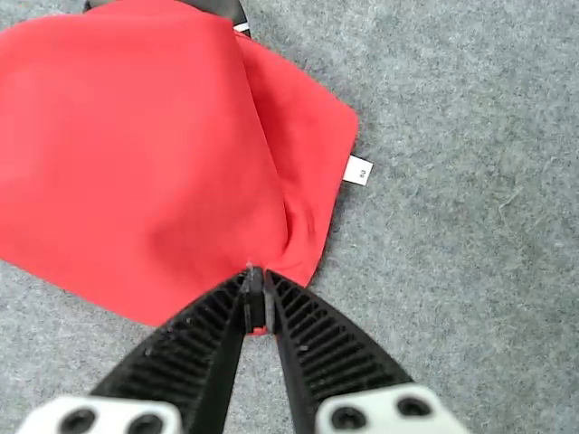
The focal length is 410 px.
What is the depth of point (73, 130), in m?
0.182
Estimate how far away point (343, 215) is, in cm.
27.5
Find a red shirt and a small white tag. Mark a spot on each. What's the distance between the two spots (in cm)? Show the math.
Red shirt: at (137, 154), depth ≈ 18.6 cm
Small white tag: at (359, 168), depth ≈ 24.7 cm
Offset in the image plane ≈ 11.3 cm
Depth offset = 24.7 − 18.6 = 6.1 cm
Straight-line distance = √(offset in the image plane² + depth offset²) = √(11.3² + 6.1²) = 12.8 cm
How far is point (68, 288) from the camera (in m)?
0.198
